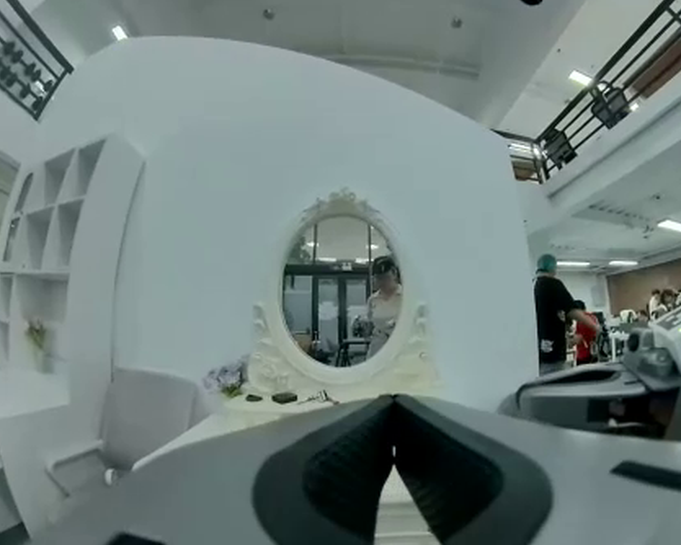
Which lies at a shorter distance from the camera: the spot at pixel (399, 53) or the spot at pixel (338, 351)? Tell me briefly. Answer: It's the spot at pixel (338, 351).
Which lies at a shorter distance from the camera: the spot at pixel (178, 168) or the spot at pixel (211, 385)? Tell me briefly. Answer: It's the spot at pixel (211, 385).
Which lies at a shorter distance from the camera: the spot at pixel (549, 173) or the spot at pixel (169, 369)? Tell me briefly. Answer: It's the spot at pixel (169, 369).
